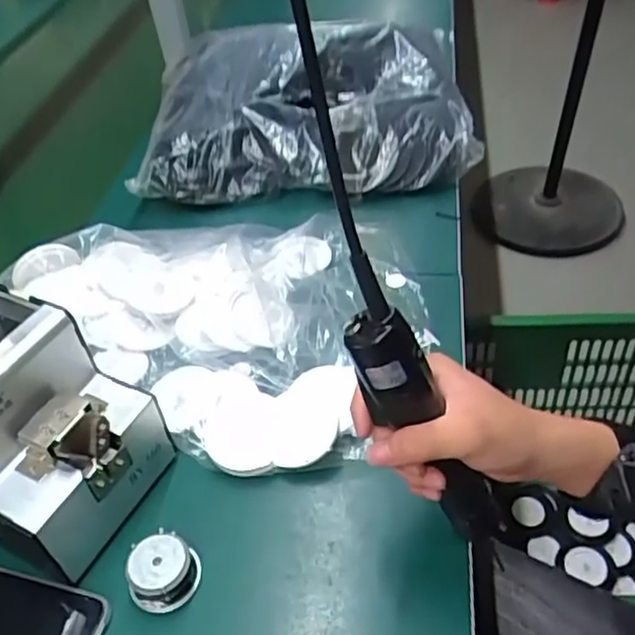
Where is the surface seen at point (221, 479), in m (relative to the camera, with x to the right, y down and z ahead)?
(-0.076, 0.129, 0.522)

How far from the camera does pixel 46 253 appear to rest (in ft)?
2.11

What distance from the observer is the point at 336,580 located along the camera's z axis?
45.8cm

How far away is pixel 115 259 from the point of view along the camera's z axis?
0.67 m

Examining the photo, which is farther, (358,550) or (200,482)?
(200,482)

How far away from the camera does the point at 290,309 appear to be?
23.42 inches

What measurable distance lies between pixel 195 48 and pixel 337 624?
79.4cm

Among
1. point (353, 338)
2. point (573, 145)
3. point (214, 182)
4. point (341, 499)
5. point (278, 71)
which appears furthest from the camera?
point (573, 145)

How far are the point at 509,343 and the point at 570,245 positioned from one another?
3.128ft

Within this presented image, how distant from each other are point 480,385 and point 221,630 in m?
0.24

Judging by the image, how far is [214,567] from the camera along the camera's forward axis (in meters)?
0.47

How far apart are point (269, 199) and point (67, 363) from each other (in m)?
0.38

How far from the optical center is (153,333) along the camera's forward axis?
24.45 inches

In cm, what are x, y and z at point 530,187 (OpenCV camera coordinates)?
(67.5, -41.3, 207.0)

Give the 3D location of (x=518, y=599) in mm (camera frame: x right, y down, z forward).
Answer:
(174, 245, 567)

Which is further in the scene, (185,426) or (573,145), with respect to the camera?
(573,145)

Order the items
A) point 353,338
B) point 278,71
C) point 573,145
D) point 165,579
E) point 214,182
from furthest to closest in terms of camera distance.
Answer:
1. point 573,145
2. point 278,71
3. point 214,182
4. point 165,579
5. point 353,338

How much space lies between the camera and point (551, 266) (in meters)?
2.03

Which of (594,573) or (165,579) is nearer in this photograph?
(165,579)

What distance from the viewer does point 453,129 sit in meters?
0.79

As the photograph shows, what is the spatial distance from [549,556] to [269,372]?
875 mm

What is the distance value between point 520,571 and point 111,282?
0.48 m

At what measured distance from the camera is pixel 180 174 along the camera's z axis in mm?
776
